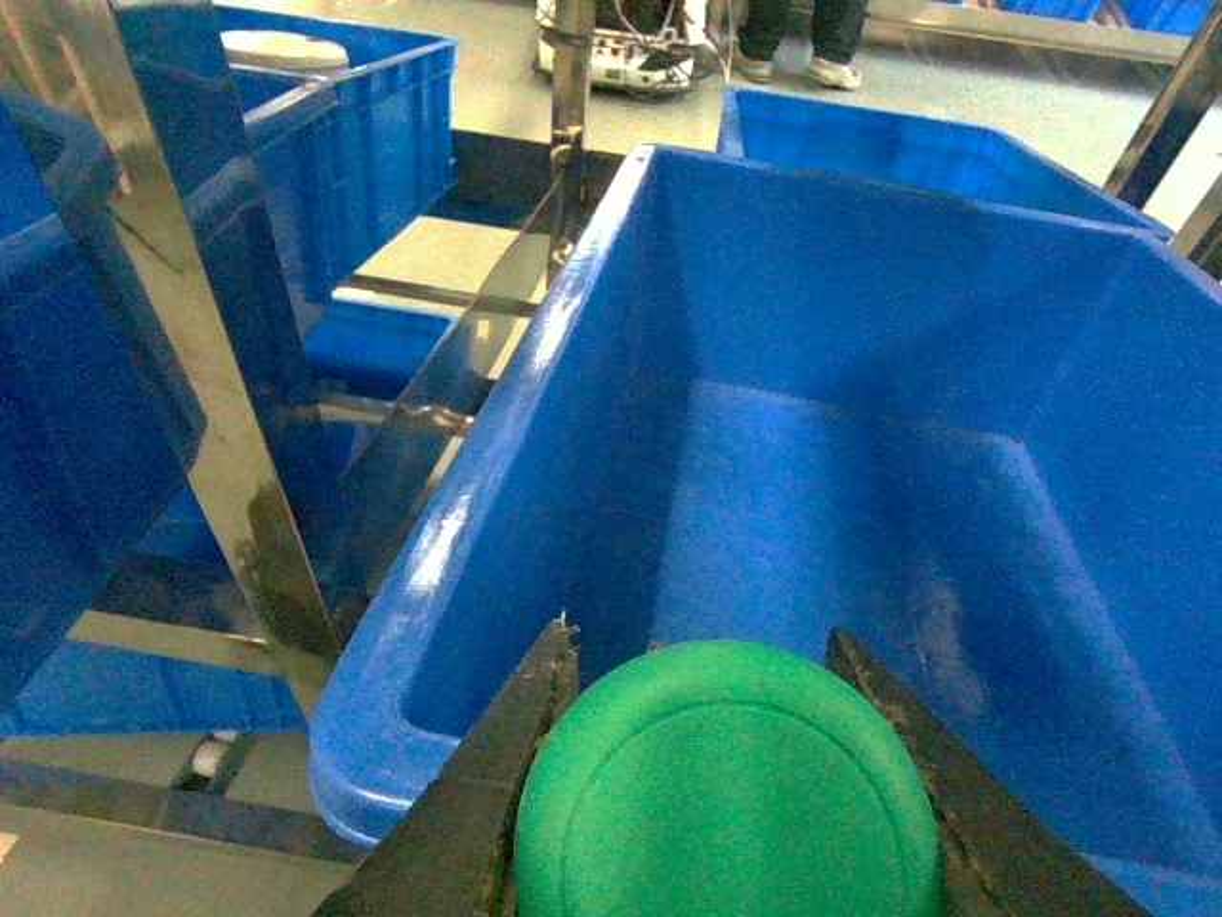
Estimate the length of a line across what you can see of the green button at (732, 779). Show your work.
Actual size ≈ 3.6 cm
Opposite edges: (527, 779), (919, 779)
Apparent size = 919 - 527 = 392 px
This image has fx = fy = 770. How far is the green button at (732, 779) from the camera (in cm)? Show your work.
Depth = focal length × actual size / apparent size = 770 × 3.6 / 392 = 7.1 cm
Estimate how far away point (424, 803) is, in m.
0.067
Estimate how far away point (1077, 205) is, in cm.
66.7
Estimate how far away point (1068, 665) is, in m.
0.424
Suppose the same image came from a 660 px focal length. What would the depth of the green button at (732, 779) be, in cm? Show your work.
Depth = focal length × actual size / apparent size = 660 × 3.6 / 392 = 6.1 cm
